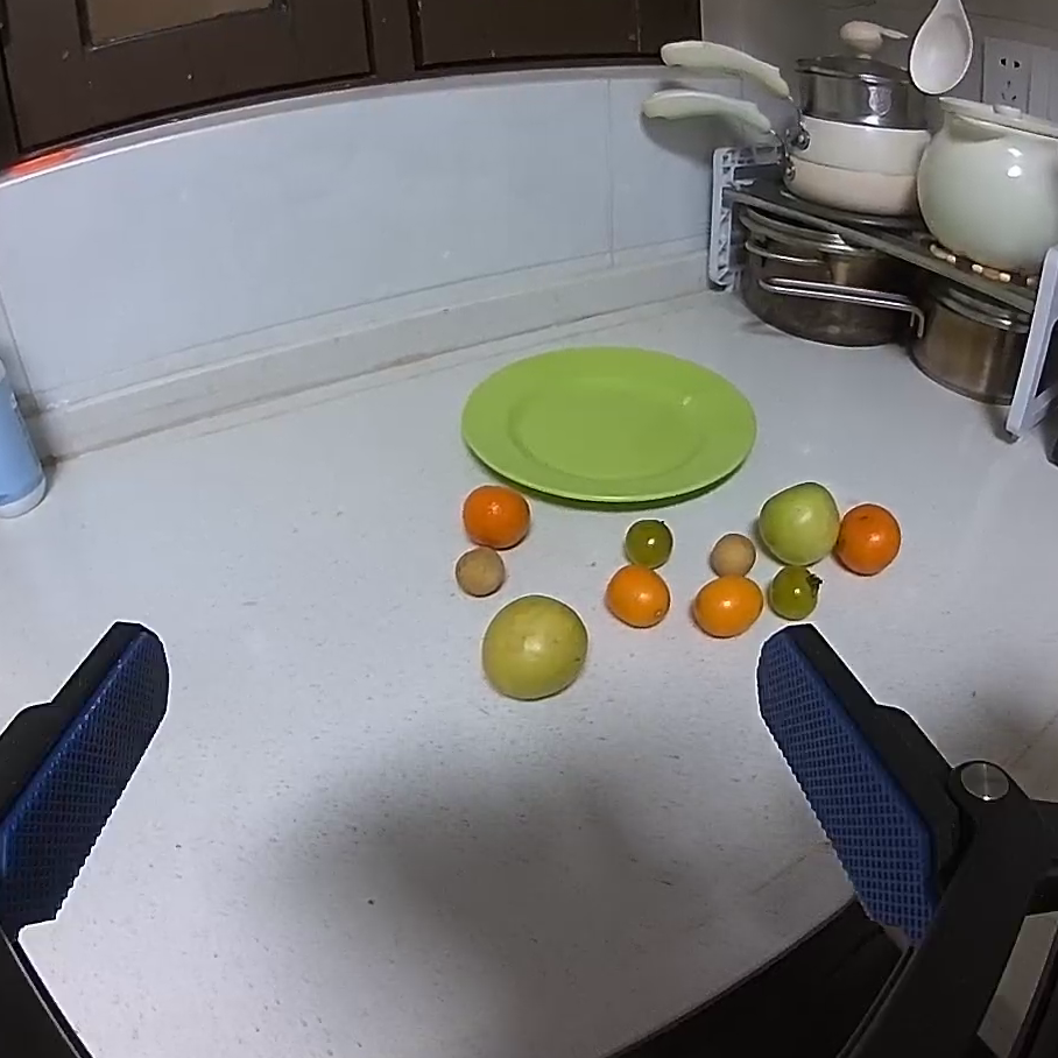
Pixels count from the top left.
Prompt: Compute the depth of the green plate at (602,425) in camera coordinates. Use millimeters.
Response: around 545 mm

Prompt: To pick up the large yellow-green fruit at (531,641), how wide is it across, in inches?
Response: around 1.9 in

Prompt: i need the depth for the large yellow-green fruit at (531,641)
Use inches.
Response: around 12.6 in

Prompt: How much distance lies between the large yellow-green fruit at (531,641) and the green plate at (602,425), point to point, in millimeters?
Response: around 258 mm

